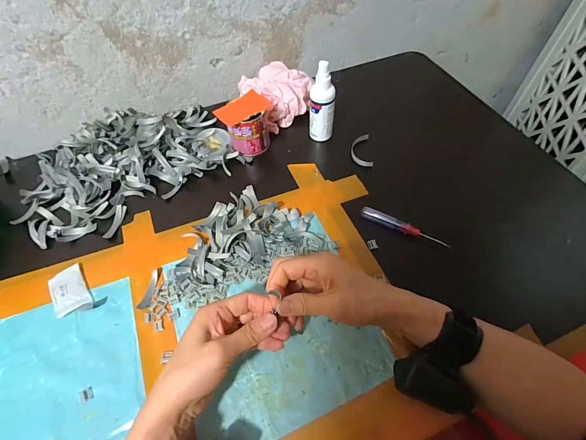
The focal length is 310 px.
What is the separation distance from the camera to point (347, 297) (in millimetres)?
285

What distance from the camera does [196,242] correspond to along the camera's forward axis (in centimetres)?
42.3

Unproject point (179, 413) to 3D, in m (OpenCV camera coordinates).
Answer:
(-0.094, 0.160, 0.257)

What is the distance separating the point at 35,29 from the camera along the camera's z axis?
425mm

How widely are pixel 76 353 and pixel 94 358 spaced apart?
25mm

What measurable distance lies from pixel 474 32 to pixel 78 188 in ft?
2.922

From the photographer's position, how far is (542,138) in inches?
28.15

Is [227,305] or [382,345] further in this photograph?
[382,345]

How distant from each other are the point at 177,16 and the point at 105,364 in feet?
1.615

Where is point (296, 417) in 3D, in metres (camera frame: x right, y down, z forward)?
(0.004, 0.201, 0.315)

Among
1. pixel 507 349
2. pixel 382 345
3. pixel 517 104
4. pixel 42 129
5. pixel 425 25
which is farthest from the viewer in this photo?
pixel 517 104

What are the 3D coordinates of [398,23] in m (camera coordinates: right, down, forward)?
(0.216, -0.402, 0.635)

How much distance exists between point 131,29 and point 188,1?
0.095 metres

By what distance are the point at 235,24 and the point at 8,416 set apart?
599 millimetres

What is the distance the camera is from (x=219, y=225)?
0.416 m

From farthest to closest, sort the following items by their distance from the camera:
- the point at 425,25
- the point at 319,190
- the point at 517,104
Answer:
the point at 517,104 → the point at 425,25 → the point at 319,190

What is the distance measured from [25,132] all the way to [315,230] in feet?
1.691

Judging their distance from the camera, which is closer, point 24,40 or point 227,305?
point 227,305

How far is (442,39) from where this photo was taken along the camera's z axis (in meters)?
0.710

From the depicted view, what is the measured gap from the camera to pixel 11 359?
1.160 ft

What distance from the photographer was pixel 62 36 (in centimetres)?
44.2

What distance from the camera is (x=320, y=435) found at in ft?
1.000

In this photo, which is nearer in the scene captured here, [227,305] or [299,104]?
[227,305]
